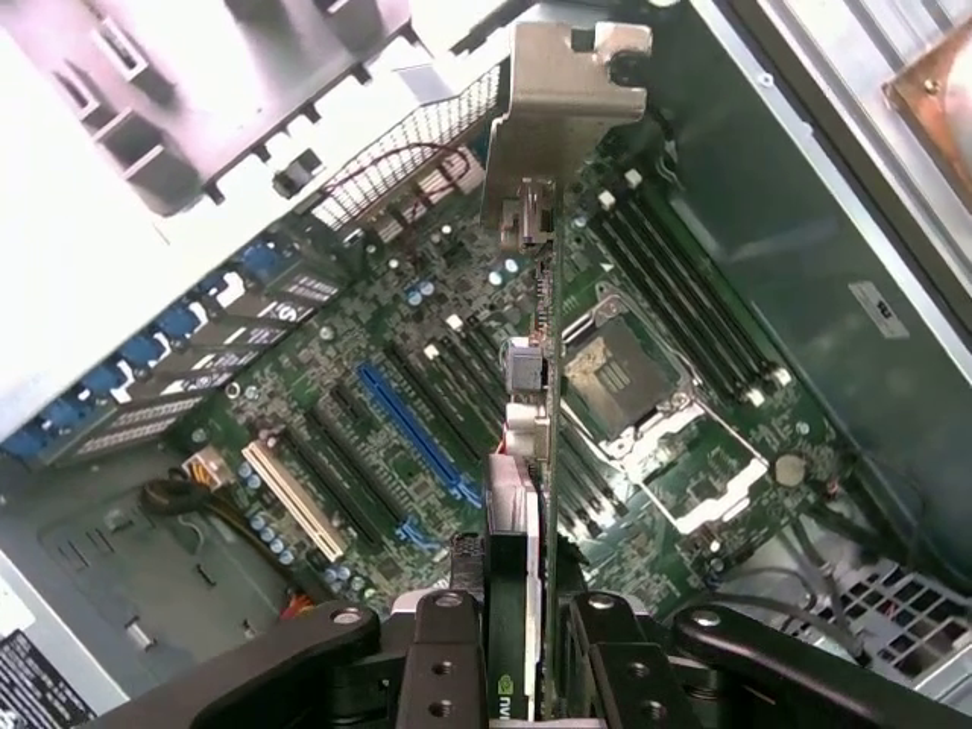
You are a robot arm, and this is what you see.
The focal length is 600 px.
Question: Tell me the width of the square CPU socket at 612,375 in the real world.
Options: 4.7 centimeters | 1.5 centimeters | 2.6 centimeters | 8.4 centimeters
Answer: 4.7 centimeters

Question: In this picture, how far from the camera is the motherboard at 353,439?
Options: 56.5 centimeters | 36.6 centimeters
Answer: 36.6 centimeters

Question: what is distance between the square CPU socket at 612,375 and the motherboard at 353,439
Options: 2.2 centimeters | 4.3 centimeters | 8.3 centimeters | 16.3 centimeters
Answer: 16.3 centimeters

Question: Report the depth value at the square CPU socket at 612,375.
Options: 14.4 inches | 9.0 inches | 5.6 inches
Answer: 14.4 inches

